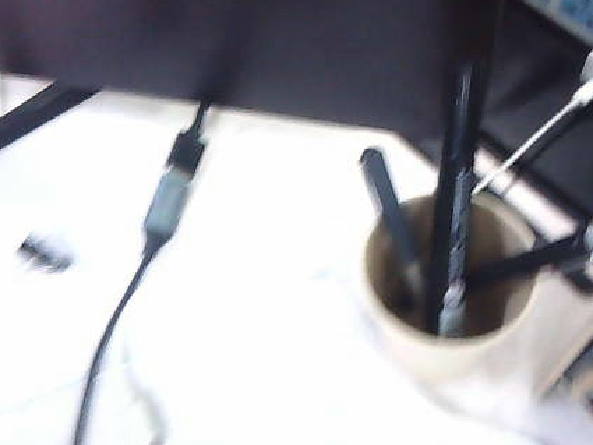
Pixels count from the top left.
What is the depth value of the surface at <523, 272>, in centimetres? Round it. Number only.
26
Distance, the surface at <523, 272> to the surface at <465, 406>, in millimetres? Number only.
106
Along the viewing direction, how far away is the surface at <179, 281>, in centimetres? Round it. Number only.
39
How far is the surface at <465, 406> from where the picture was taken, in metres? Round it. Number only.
0.33
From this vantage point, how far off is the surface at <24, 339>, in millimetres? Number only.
379
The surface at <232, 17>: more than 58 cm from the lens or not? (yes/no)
No
